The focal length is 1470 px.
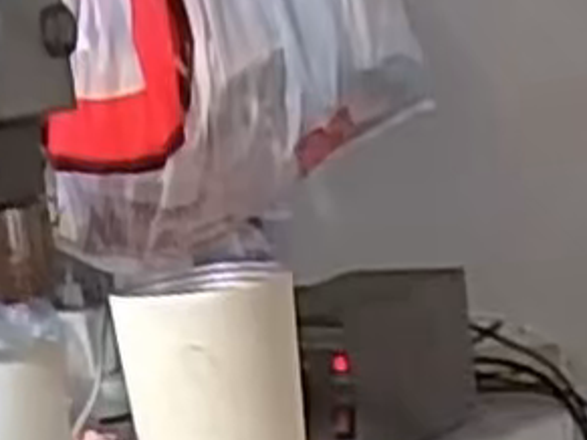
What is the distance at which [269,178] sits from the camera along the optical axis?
29.69 inches

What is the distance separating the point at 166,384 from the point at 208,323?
34 millimetres

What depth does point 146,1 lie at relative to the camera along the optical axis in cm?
67.3

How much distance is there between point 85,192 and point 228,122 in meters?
0.077

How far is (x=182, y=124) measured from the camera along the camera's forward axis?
2.245ft

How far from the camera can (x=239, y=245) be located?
0.879 metres

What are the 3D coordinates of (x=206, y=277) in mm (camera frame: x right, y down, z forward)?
(-40, 26, 674)

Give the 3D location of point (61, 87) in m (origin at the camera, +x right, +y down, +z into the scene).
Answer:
(-0.047, -0.027, 0.298)

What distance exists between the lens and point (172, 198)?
72.6 cm

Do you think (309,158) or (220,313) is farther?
(309,158)

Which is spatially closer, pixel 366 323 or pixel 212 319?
pixel 212 319

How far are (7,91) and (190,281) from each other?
408 mm

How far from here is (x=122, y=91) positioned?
70.2 centimetres

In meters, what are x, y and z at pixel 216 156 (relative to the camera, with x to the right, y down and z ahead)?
(-0.038, -0.032, 0.735)

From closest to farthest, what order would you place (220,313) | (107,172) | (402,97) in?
(220,313) → (107,172) → (402,97)

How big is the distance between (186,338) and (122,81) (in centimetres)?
14.9

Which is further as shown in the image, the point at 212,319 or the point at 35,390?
the point at 212,319

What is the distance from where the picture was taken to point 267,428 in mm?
626

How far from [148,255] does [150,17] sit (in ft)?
0.450

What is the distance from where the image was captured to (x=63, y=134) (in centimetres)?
69.3

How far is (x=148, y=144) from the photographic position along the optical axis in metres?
0.697

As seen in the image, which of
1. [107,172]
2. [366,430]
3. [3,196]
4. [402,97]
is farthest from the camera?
[366,430]

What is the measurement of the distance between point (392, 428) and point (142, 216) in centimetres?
26.0
